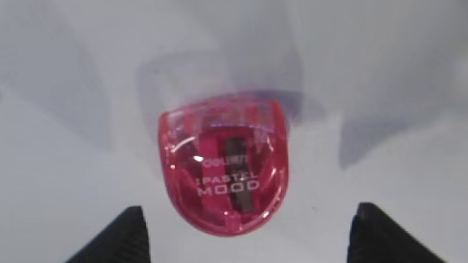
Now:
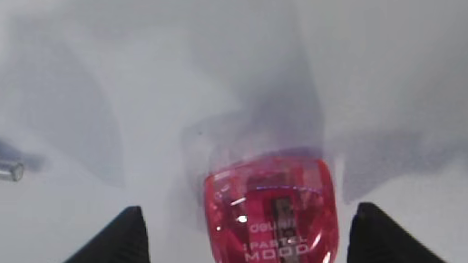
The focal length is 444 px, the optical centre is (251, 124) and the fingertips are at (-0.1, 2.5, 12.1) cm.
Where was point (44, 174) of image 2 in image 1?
out of view
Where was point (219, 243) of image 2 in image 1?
[172, 180]
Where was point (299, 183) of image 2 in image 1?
[253, 122]
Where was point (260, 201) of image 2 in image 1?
[214, 139]
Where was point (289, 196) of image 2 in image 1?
[243, 134]
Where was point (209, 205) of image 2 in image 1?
[164, 143]
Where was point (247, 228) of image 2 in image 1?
[200, 164]
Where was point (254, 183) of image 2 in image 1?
[209, 121]
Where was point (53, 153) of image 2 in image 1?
[4, 85]
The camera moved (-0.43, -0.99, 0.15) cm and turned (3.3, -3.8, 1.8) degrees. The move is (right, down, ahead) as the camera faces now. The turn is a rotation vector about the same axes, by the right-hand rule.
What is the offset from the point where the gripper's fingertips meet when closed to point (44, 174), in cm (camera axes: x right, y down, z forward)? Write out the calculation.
In image 1: out of view, so can't triangulate
Depth by eye ≈ 13.3 cm
Right of the camera = (x − centre x) × depth ÷ focal length = (44 − 251) × 13.3 ÷ 444 = -6.2 cm
Down from the camera = (y − centre y) × depth ÷ focal length = (174 − 124) × 13.3 ÷ 444 = 1.5 cm
From the fingertips = (right, down, depth) − fingertips = (-6.2, 1.5, 13.3) − (-0.1, 2.5, 12.1) = (-6.1, -1.0, 1.2) cm
Between the fingers? no
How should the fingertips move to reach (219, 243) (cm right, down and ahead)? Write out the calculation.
In image 1: (172, 180)
Lens distortion: small
Corrected for the turn = (172, 180) rotated by (-3.3, 3.8, -1.8) degrees = (204, 208)
Disparity in y = 208 − 243 = -35 px
Pixels from centre = 208 − 124 = 84 px
Depth = (focal length × move down − pixels from centre × move ahead) ÷ disparity = (444 × (-0.99) − 84 × 0.15) ÷ (-35) = (-439.56 − 12.6) ÷ (-35) = -452.16 ÷ (-35) = 12.9 cm
Right of the camera = (x − centre x) × depth ÷ focal length = (219 − 251) × 12.9 ÷ 444 = -0.9 cm
Down from the camera = (y − centre y) × depth ÷ focal length = (243 − 124) × 12.9 ÷ 444 = 3.5 cm
From the fingertips = (right, down, depth) − fingertips = (-0.9, 3.5, 12.9) − (-0.1, 2.5, 12.1) = (-0.8, 1.0, 0.8) cm
Between the fingers? maybe
